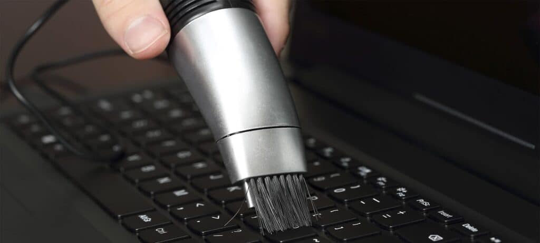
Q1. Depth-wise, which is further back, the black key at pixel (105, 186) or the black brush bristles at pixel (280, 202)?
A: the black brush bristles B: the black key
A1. B

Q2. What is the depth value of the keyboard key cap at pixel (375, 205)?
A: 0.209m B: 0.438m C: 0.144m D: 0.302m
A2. B

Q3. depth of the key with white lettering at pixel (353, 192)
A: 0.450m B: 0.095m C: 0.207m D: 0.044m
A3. A

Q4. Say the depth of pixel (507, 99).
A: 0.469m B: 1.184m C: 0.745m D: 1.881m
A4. A

